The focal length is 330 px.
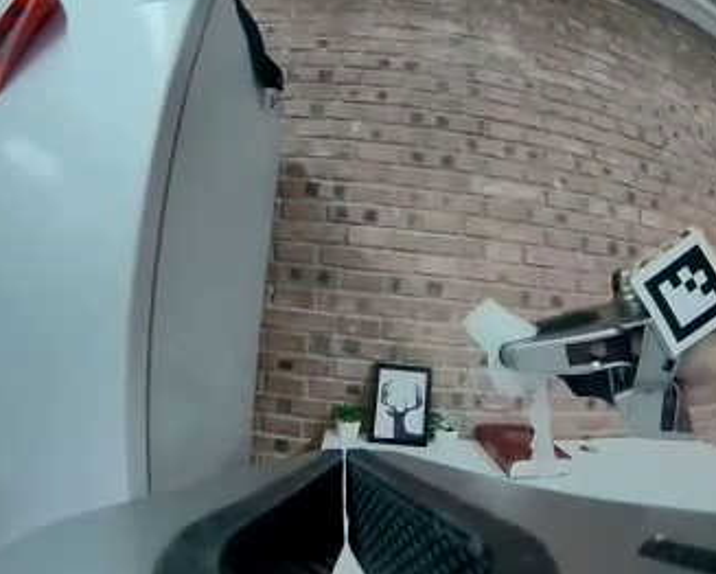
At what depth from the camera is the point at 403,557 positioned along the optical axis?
0.240 feet

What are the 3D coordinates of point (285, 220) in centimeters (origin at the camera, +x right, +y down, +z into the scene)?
(-19.1, -17.9, 85.7)

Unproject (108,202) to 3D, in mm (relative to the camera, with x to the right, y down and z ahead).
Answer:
(-218, -76, 243)

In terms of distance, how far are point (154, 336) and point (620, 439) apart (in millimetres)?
1250

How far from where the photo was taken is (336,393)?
0.849 metres

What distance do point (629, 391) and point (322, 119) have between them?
35.78 inches

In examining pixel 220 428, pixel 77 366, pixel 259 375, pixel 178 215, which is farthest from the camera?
pixel 259 375

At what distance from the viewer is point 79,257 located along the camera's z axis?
240 mm

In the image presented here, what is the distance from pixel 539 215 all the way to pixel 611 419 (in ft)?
2.228

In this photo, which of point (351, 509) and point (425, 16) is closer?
point (351, 509)

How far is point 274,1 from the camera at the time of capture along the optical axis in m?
0.877

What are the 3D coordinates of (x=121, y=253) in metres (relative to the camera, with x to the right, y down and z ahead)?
(-0.201, -0.030, 0.243)

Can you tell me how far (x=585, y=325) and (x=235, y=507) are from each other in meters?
0.285

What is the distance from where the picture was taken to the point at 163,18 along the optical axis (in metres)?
0.248

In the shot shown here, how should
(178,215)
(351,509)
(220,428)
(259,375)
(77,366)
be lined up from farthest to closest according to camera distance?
(259,375), (220,428), (178,215), (77,366), (351,509)

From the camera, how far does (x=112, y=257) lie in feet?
0.795

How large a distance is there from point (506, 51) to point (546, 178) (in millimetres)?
441

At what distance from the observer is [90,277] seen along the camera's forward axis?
0.788ft

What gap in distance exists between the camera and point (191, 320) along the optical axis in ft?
1.277

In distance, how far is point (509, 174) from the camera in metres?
0.876

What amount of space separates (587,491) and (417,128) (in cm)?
99.1

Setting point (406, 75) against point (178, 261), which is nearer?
point (178, 261)

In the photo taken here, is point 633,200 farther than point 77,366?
Yes
